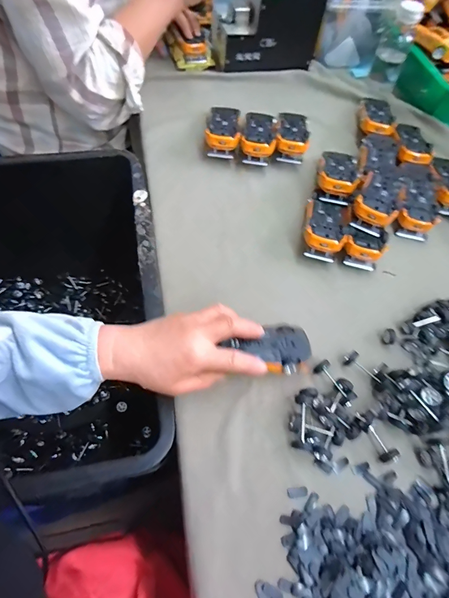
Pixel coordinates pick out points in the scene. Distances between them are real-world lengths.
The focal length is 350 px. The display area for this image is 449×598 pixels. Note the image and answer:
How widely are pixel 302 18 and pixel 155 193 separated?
42.7cm

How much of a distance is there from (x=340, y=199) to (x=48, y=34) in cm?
45.8

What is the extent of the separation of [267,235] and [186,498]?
1.105 feet

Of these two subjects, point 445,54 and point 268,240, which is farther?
point 445,54

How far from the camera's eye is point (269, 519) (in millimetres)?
329

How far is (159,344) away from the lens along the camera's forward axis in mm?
331

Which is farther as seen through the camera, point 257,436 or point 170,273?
point 170,273

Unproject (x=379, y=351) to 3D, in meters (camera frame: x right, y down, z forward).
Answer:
(0.190, 0.065, 0.425)

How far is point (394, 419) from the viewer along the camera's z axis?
0.370m

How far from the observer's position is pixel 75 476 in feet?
1.117

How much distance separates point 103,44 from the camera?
499mm

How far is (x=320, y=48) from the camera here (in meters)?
0.705

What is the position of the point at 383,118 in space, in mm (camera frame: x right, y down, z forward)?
(271, -308, 591)

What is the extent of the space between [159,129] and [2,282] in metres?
0.477

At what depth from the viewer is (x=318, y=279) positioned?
473 mm

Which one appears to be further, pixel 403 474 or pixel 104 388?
pixel 104 388

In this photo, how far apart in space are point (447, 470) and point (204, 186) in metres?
0.469

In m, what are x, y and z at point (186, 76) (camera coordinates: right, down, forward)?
(-0.072, -0.428, 0.663)

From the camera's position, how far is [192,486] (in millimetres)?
342

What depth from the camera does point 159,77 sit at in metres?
0.650

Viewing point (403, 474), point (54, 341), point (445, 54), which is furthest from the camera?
point (445, 54)

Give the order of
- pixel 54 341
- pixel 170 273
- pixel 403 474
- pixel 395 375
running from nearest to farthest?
pixel 54 341 < pixel 403 474 < pixel 395 375 < pixel 170 273

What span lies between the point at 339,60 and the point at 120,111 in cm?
48.6
